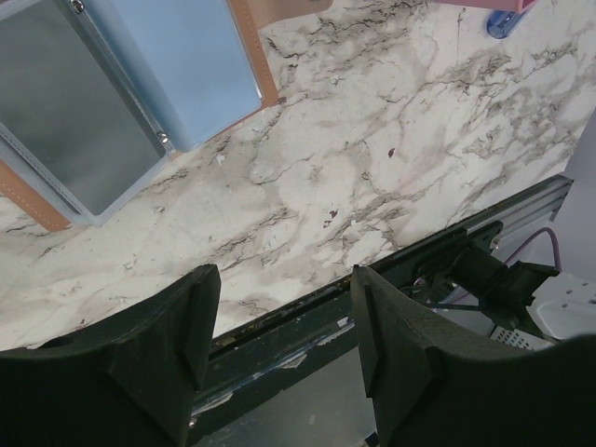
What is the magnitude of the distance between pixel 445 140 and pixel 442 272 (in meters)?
0.221

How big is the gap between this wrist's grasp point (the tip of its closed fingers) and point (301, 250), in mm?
195

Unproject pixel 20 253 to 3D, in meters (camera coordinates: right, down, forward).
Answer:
(-0.160, 0.015, 0.205)

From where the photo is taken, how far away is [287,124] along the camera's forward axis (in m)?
0.262

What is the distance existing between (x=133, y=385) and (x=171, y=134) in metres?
0.165

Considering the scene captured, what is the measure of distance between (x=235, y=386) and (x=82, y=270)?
23.0 cm

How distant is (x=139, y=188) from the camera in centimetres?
20.2

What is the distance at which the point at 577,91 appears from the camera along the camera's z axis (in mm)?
504

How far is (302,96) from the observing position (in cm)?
25.7

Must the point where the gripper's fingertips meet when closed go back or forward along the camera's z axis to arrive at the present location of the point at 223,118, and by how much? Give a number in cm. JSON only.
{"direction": "forward", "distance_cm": 6.9}

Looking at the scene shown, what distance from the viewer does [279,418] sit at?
50.2cm

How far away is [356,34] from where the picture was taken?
0.256 m

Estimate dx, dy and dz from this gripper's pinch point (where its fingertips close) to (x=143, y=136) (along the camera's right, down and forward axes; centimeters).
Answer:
(-7.8, -6.8, 4.7)

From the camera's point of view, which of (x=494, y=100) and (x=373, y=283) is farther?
(x=494, y=100)

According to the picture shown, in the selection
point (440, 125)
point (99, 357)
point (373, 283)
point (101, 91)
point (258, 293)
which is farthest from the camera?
point (440, 125)

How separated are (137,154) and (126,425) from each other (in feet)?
0.513

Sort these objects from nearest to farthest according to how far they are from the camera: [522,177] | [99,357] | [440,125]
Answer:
[99,357], [440,125], [522,177]

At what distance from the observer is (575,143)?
0.597 m

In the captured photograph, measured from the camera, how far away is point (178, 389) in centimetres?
10.0

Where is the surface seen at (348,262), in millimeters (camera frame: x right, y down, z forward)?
(52, 37, 400)

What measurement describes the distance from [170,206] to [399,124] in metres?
0.213

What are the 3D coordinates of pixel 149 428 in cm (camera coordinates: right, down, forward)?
(-3.4, 4.5, 8.2)

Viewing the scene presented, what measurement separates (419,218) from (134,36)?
35.5 cm

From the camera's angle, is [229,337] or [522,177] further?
[522,177]

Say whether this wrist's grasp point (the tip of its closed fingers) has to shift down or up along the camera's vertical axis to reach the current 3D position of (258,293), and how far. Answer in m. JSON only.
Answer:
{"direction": "down", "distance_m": 0.043}

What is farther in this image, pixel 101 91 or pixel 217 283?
pixel 101 91

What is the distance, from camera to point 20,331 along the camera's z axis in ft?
0.751
